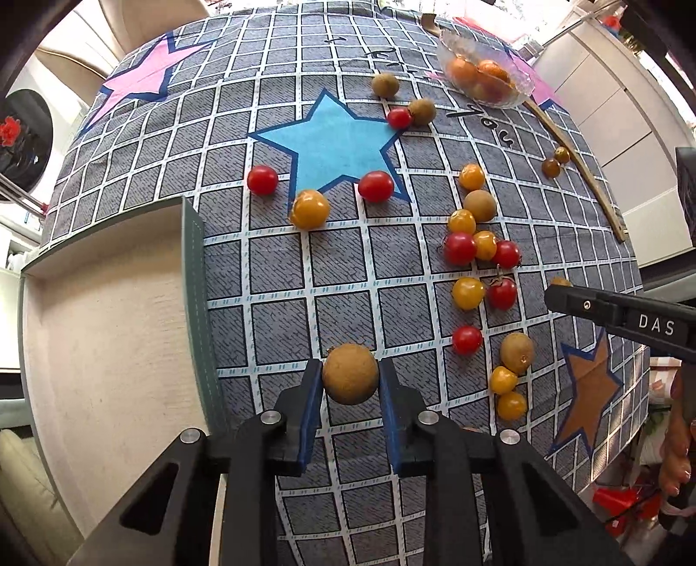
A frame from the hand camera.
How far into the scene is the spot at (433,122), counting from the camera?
About 203 millimeters.
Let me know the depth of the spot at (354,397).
About 105 millimeters.
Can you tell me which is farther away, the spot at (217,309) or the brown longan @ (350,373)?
The spot at (217,309).
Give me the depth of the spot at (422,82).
About 210 millimeters.
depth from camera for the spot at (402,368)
About 161 millimeters.
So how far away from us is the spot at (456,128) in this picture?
About 206 millimeters.
